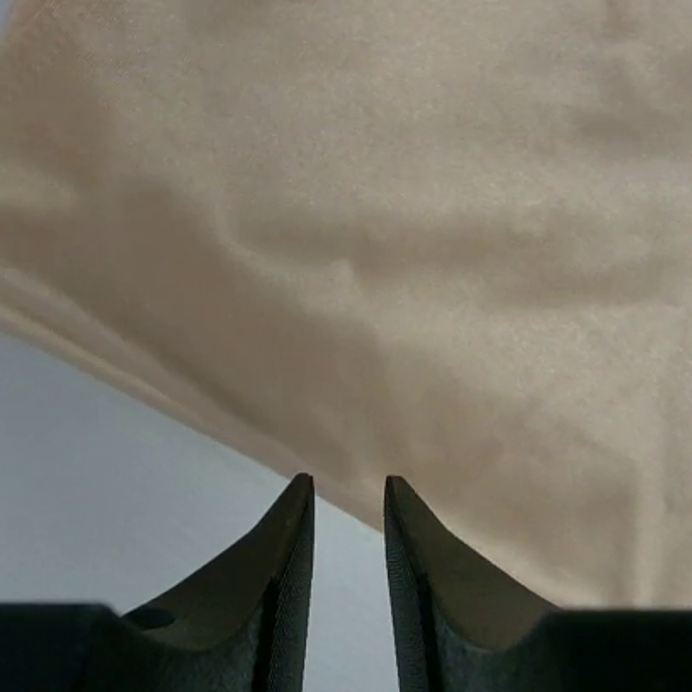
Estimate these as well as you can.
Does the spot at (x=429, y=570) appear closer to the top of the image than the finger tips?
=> No.
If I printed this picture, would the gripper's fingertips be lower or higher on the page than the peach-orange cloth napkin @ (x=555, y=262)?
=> Lower.
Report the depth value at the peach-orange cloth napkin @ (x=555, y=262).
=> 0.178 metres.
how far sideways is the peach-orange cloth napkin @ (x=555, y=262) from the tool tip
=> 0.055 metres to the right.
